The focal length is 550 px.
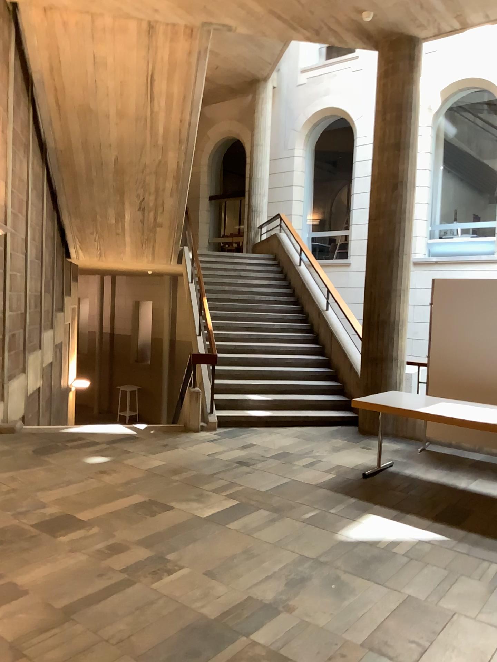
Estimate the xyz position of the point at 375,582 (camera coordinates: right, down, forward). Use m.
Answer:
(0.73, 1.48, 3.16)

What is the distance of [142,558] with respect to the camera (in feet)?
10.9

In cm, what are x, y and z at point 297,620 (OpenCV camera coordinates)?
(25, 148, 275)

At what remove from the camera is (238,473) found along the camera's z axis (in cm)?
496

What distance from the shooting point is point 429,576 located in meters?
3.24

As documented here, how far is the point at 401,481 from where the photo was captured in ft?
16.0

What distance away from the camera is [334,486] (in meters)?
4.70

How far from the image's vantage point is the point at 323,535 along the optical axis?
12.3 feet

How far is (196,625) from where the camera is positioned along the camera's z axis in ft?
8.79

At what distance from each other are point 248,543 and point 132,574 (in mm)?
798

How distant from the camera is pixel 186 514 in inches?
158

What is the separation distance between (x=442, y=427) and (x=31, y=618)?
3357 millimetres

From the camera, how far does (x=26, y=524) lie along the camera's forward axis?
12.2ft

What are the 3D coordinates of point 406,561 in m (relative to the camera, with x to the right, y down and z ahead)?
(0.98, 1.47, 3.42)
